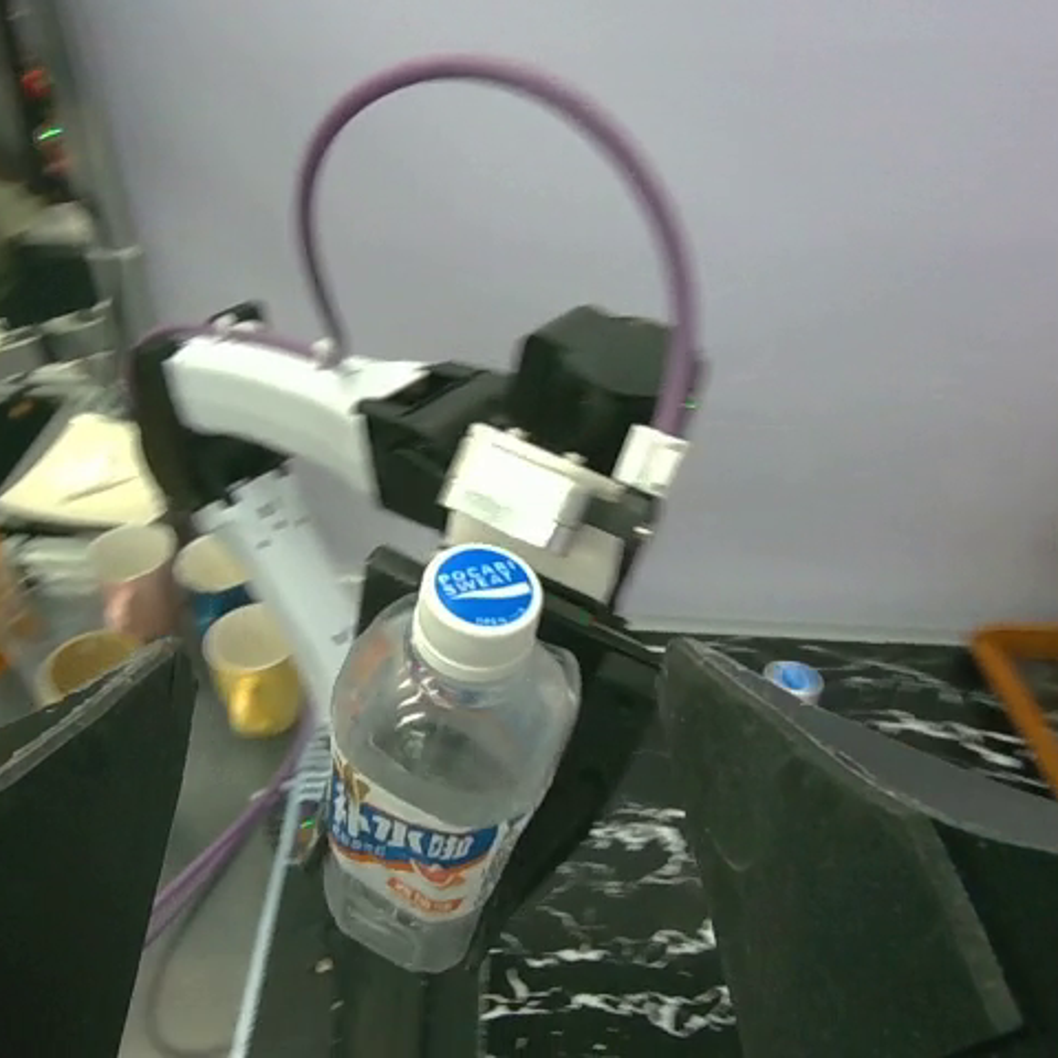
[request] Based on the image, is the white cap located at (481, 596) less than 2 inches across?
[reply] yes
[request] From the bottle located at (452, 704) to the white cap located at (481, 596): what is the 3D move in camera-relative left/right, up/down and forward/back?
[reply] right 0.3 inches / up 1.1 inches / back 0.3 inches
